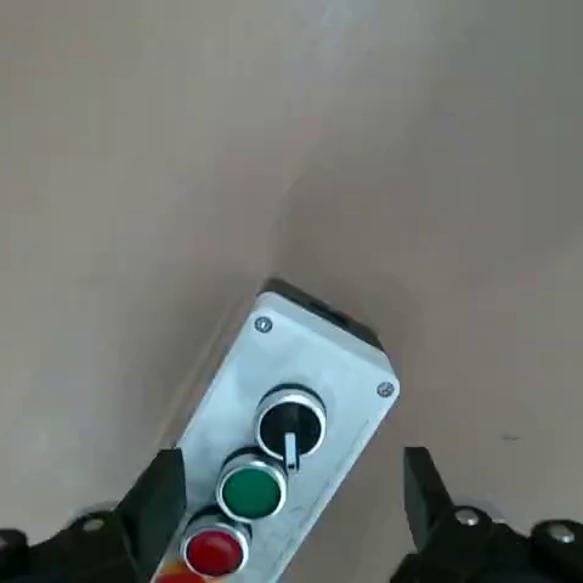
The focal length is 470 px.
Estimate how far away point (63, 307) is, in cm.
25.3
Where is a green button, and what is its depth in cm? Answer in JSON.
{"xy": [250, 488], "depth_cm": 18.9}
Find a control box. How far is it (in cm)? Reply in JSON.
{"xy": [304, 388], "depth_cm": 19.2}
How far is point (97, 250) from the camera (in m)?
0.247
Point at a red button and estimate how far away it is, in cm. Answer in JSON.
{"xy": [215, 553], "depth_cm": 19.5}
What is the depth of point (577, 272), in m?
0.258
